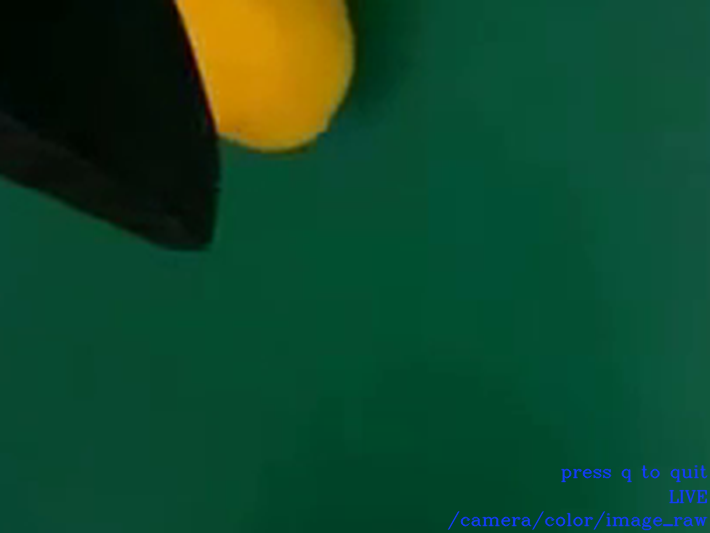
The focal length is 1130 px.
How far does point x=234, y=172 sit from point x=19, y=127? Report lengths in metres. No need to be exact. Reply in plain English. Straight-line distance, point x=19, y=127 to point x=234, y=172: 0.23 m.
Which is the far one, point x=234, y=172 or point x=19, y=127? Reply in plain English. In this photo, of point x=234, y=172 and point x=19, y=127, the more distant one is point x=234, y=172.
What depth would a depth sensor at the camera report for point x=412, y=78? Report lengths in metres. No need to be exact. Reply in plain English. Point x=412, y=78 lies at roughly 0.28 m from the camera.
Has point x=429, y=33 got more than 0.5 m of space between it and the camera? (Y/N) N
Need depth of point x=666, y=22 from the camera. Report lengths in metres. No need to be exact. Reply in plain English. The estimated depth of point x=666, y=22 from the camera is 0.25 m.
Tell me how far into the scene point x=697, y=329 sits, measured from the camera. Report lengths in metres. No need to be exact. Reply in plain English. Seen from the camera, point x=697, y=329 lies at a depth of 0.28 m.
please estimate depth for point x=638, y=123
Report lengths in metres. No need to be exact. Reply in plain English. In this image, the depth of point x=638, y=123 is roughly 0.26 m.
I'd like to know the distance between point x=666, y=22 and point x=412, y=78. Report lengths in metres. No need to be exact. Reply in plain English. Measured point to point, point x=666, y=22 and point x=412, y=78 are 0.06 m apart.
